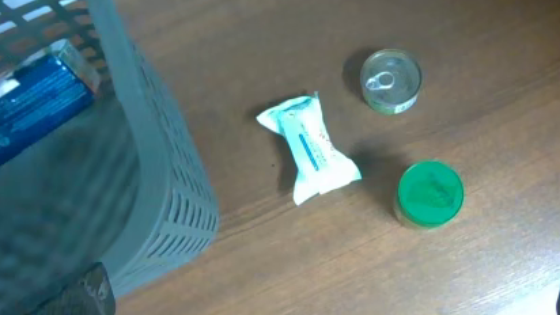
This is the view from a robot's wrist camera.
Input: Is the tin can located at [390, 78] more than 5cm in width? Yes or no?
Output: Yes.
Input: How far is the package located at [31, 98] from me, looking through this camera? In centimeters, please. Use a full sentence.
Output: The package located at [31, 98] lies at roughly 47.9cm from the camera.
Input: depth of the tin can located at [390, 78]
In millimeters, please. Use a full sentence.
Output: The tin can located at [390, 78] sits 541mm from the camera.
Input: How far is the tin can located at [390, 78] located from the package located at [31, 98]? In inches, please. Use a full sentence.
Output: Taking depth into account, the tin can located at [390, 78] and the package located at [31, 98] are 16.0in apart.
